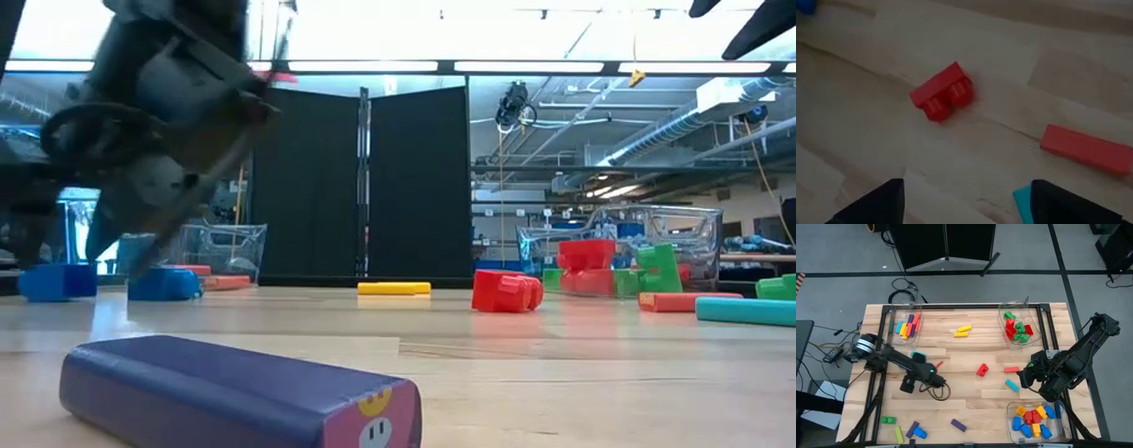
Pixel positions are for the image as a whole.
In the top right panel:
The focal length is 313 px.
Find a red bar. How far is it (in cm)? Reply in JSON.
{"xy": [1090, 149], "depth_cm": 27.3}
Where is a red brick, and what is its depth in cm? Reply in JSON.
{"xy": [943, 91], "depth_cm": 33.1}
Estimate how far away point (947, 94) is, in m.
0.334
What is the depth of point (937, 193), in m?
0.341
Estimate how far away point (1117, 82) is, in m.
0.287
